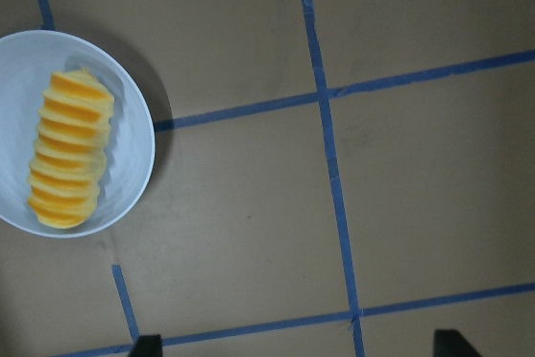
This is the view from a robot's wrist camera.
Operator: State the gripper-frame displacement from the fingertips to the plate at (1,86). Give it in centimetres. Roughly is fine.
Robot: Left 27 centimetres, up 13 centimetres, forward 29 centimetres.
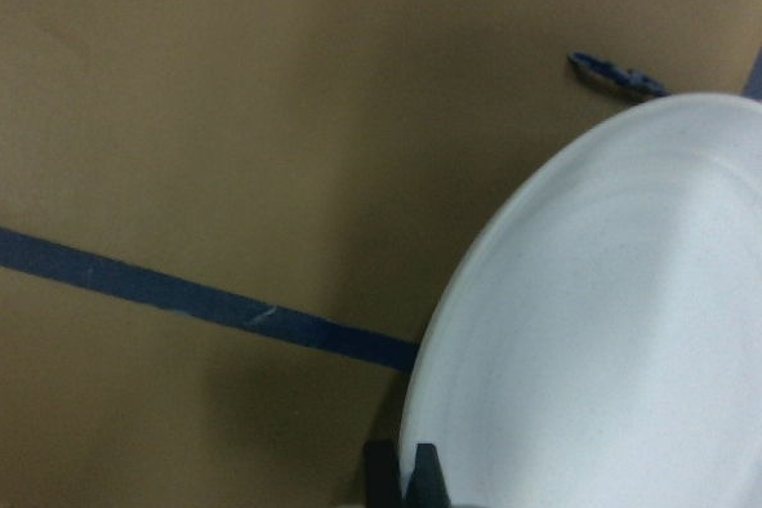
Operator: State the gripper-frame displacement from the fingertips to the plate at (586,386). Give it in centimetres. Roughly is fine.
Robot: Right 7 centimetres, up 1 centimetre, forward 5 centimetres.
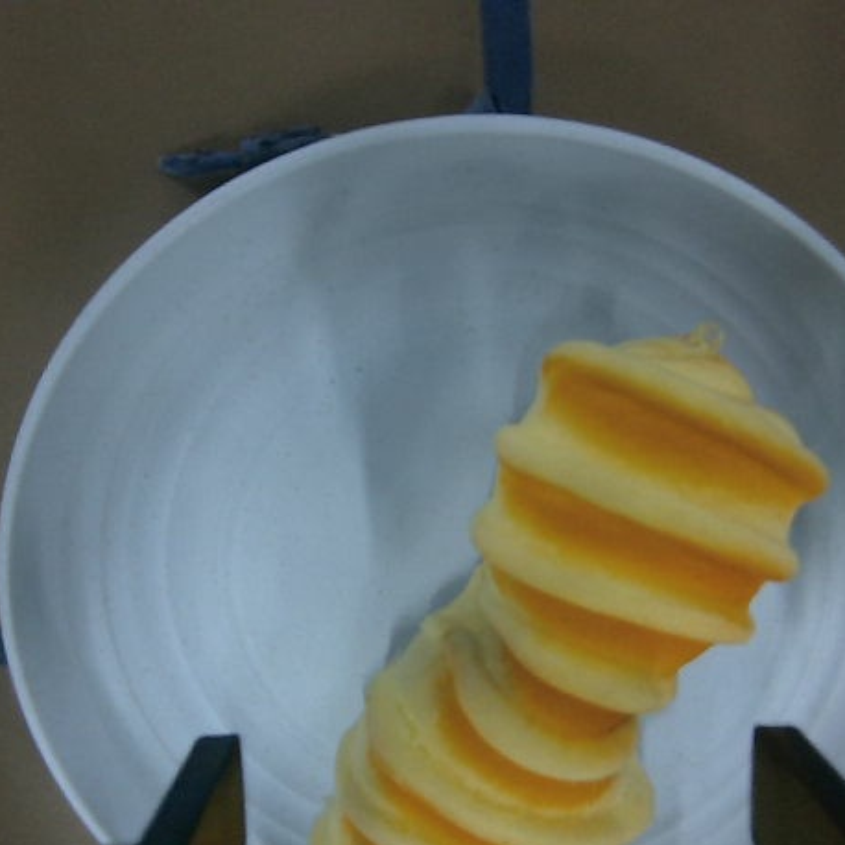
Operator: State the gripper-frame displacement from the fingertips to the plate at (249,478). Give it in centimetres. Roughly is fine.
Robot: Left 5 centimetres, up 5 centimetres, forward 4 centimetres.
